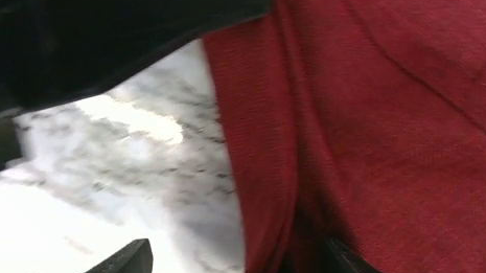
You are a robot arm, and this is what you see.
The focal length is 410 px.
Query: does the gripper need to shift left to line up with the cloth near 400,105
Answer yes or no.
Result: No
Query: Give the along-axis distance from the fingertip plane to the cloth near 400,105.
Result: 36mm
